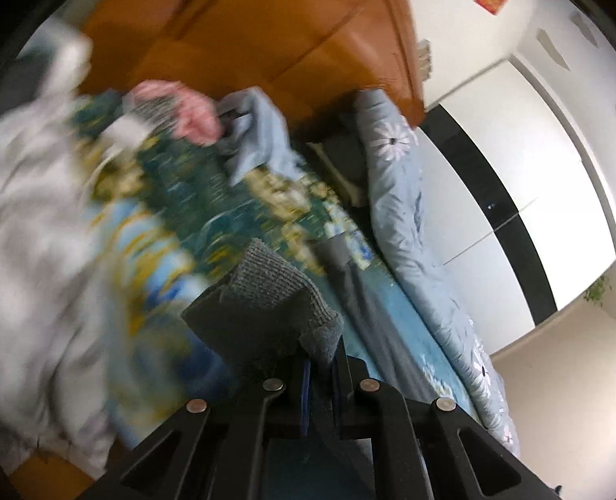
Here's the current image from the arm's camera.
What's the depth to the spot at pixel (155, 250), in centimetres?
I'd estimate 18.4 cm.
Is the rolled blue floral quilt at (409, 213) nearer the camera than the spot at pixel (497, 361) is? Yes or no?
Yes.
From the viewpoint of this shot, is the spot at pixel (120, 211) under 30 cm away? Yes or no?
Yes.
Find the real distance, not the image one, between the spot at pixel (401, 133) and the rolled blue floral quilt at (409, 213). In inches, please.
Straight line: 10.1 in.
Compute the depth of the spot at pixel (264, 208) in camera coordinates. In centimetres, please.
Close to 37.5 cm.
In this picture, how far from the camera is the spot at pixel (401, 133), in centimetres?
That's 64.1 cm.
